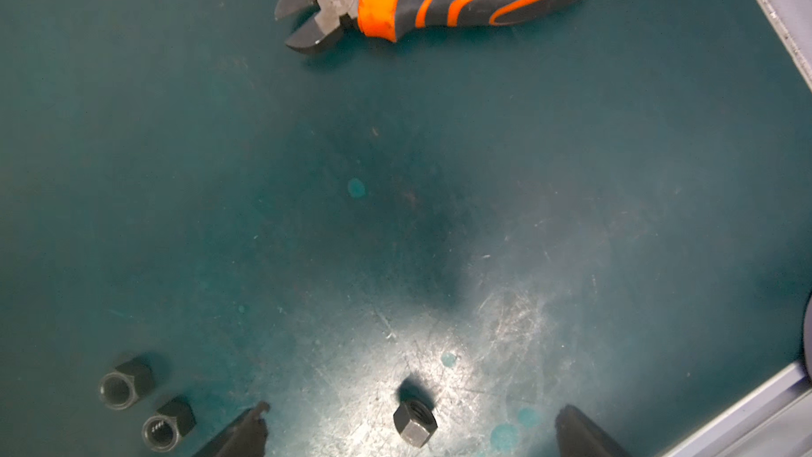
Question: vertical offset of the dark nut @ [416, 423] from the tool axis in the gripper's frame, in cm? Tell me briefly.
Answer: Go 5.2 cm down.

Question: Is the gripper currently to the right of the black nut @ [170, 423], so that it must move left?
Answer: Yes.

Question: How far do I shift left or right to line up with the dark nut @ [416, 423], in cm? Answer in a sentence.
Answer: The side-to-side move that centers the gripper on the dark nut @ [416, 423] is 0.4 cm to the right.

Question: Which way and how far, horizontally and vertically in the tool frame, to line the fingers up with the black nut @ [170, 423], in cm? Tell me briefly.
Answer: Shift 13.1 cm to the left and 6.4 cm down.

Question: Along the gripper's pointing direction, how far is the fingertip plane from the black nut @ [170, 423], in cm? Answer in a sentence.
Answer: Along the gripper's pointing direction, the black nut @ [170, 423] lies ahead of the fingertips by 4.8 cm.

